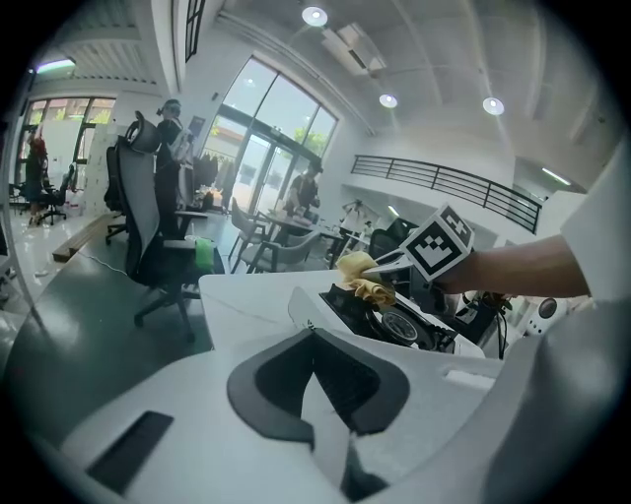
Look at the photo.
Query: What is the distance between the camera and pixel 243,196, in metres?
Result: 3.698
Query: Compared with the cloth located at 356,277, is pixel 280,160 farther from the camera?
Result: yes
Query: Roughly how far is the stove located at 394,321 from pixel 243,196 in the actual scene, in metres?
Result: 4.386
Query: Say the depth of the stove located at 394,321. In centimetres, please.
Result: 23.3
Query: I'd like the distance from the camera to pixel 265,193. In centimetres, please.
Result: 404.4
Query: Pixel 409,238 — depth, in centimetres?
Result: 17.6
